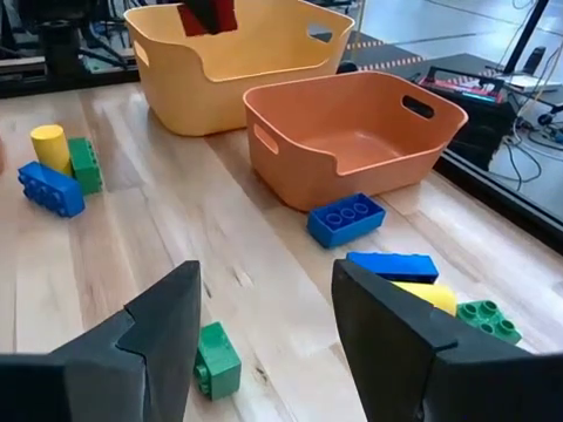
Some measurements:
the green block seen at column 217, row 356 depth value	22.2 centimetres
the orange bin seen at column 352, row 135 depth value	48.7 centimetres
the yellow bin seen at column 235, row 59 depth value	60.6 centimetres
the blue block seen at column 346, row 219 depth value	33.7 centimetres
true width of the orange bin seen at column 352, row 135	21.2 centimetres
the yellow bin seen at column 235, row 59 distance from the orange bin seen at column 352, row 135	24.0 centimetres
estimated width of the blue block seen at column 346, row 219	3.9 centimetres
